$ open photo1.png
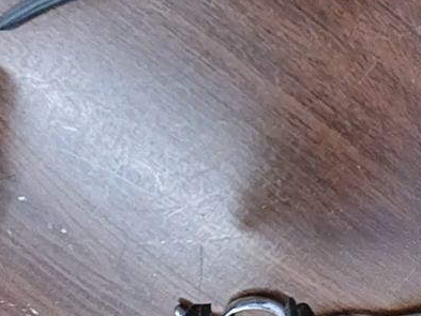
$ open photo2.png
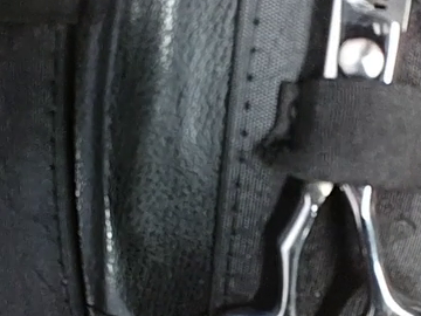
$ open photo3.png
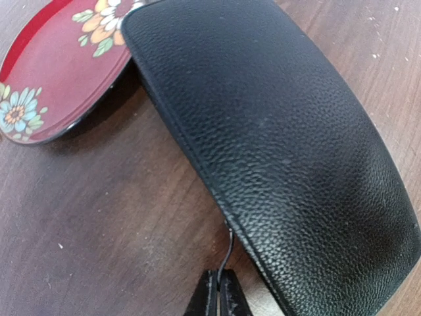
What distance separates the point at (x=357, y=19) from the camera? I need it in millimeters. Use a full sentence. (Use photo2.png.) The distance between the lens and the point at (x=357, y=19) is 64 millimetres.
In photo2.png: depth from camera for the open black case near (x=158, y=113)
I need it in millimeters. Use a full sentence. The estimated depth of the open black case near (x=158, y=113) from the camera is 74 millimetres.
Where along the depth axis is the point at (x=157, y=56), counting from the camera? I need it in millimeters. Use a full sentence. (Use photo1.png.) The camera is separated from the point at (x=157, y=56) by 99 millimetres.
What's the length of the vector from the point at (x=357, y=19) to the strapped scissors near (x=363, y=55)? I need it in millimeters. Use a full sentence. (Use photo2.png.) The real-world distance between the point at (x=357, y=19) and the strapped scissors near (x=363, y=55) is approximately 7 millimetres.
